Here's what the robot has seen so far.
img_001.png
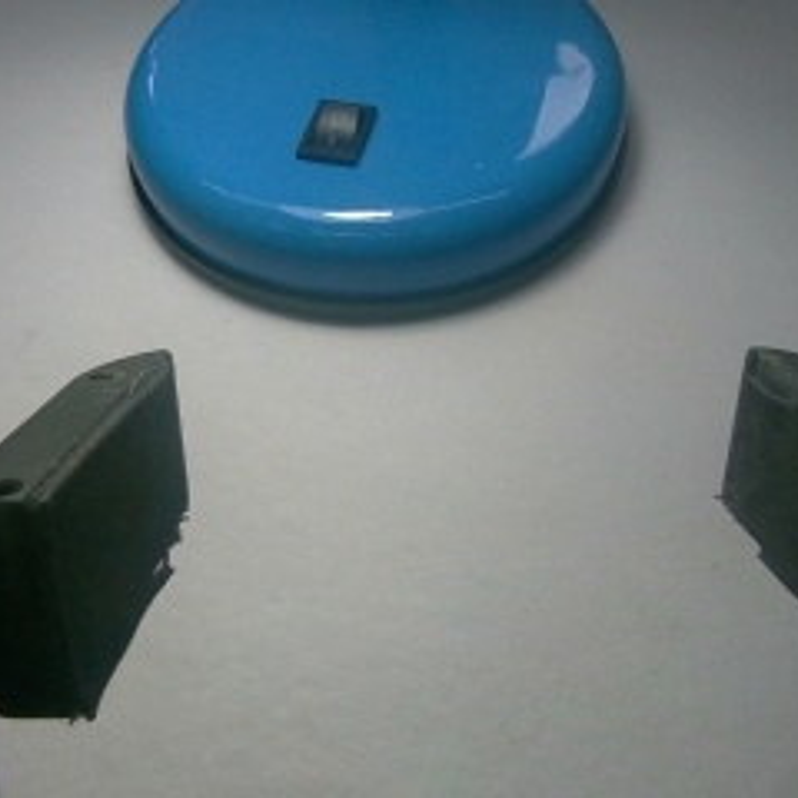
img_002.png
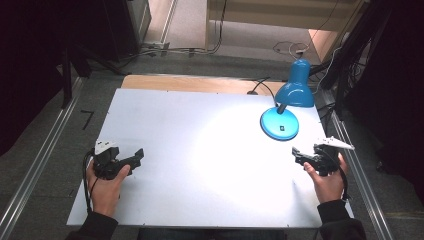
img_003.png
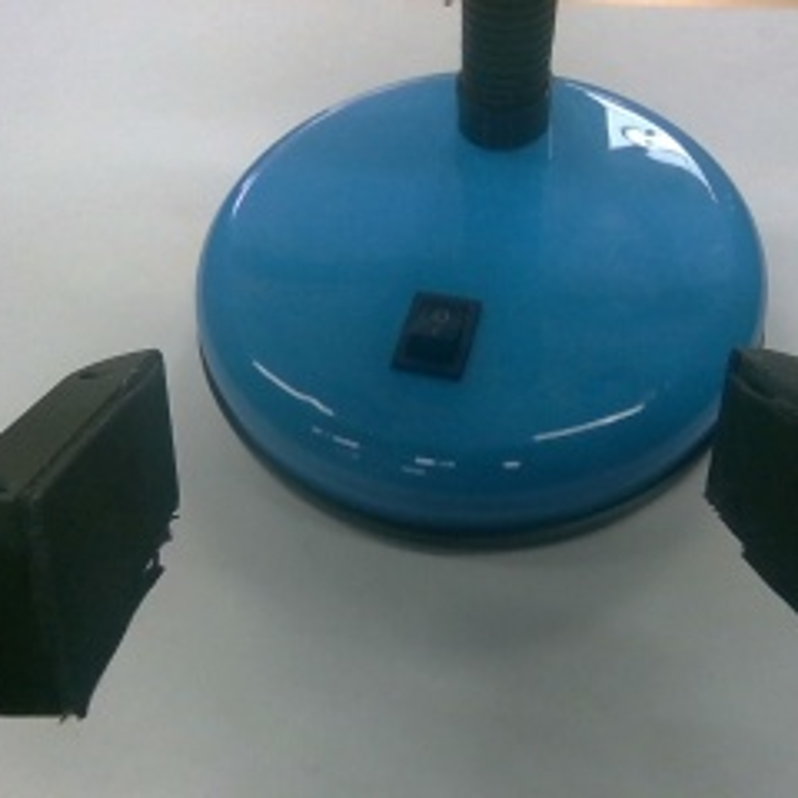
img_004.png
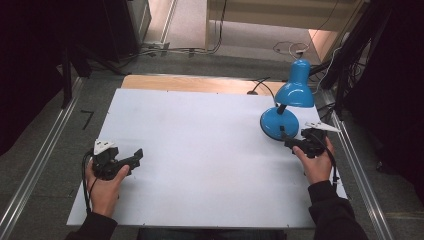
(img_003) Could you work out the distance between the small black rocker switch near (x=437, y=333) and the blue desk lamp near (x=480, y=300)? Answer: Around 0.015 m.
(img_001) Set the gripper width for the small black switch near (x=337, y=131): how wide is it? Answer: Around 0.015 m.
